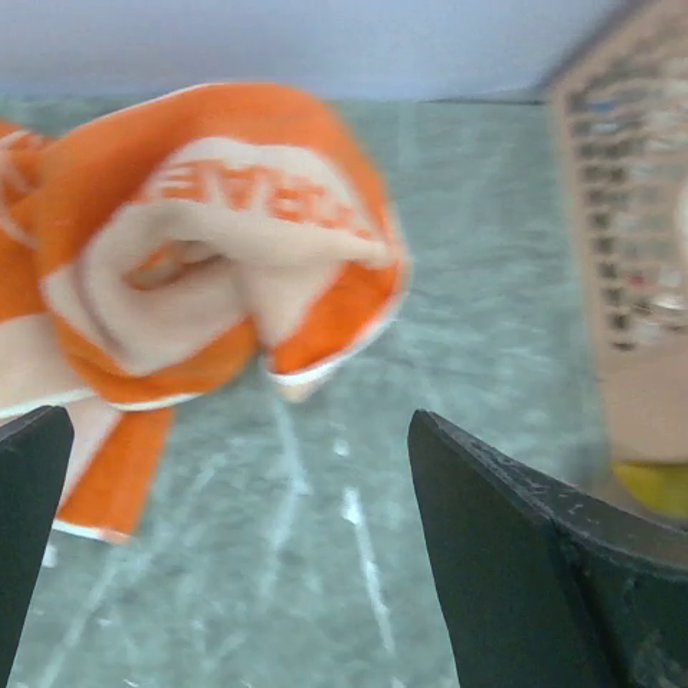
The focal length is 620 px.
**Question:** Along the approach axis, how far is the towel @ (126,254) ahead of the jaws? Round it.
**Answer:** Approximately 14 centimetres.

**Question:** Are you pointing at the towel @ (126,254) closely enough that the miss is under 4 centimetres? Yes or no?
**Answer:** No.

